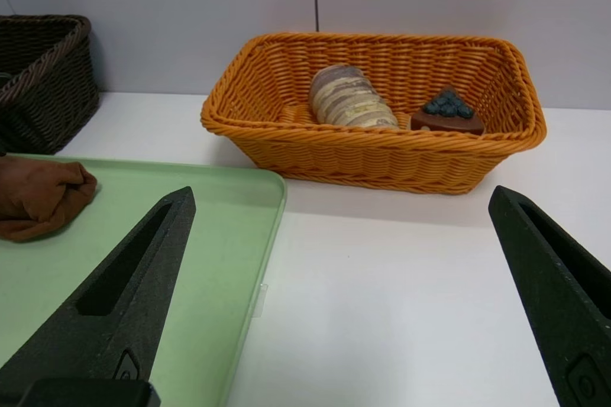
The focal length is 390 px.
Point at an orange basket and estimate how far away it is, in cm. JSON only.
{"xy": [255, 108], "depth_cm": 43.8}
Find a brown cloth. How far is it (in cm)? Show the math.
Location: (6, 197)
Edge pixels: (7, 239), (14, 157)
Span in the image = √((14 - 7)² + (239 - 157)²) = 82 px
Actual span ≈ 7.9 cm
Depth = focal length · actual span / span in the image = 390 · 7.9 / 82 = 37.6 cm
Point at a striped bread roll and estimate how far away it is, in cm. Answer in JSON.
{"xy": [348, 104], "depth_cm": 39.6}
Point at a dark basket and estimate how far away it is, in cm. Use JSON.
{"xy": [37, 111], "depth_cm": 43.2}
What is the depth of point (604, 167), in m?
0.397
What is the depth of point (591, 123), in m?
0.449
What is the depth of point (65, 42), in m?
0.447
